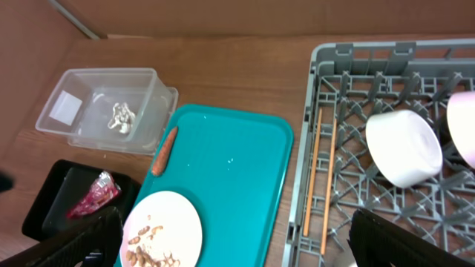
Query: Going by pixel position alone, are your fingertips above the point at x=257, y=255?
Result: yes
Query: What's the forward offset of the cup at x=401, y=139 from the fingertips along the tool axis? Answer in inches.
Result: 8.8
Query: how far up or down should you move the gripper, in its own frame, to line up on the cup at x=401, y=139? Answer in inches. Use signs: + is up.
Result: -2.9
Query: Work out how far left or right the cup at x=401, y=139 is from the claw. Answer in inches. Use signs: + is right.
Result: 8.9
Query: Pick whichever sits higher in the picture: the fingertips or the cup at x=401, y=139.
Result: the cup at x=401, y=139
